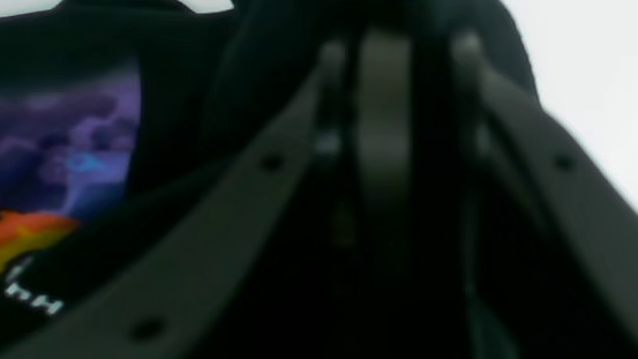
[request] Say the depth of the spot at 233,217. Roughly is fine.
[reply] About 8 cm
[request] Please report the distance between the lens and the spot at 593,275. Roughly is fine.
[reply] About 6 cm
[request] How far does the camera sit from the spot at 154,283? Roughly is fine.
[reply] About 7 cm
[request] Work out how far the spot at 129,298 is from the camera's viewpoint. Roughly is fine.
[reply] About 7 cm
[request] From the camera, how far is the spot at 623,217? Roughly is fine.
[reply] About 7 cm
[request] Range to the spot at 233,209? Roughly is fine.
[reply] About 8 cm
